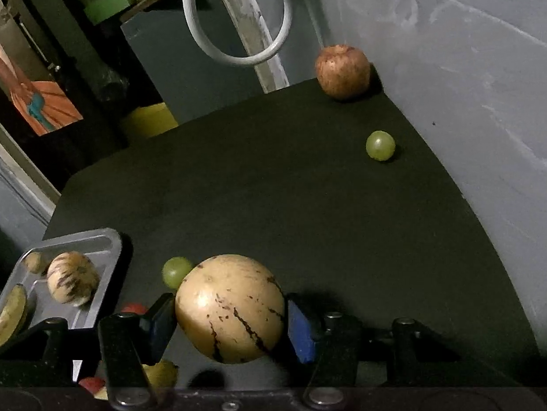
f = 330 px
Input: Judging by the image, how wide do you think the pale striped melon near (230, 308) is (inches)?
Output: roughly 1.7 inches
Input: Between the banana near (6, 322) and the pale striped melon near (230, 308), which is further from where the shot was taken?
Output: the banana
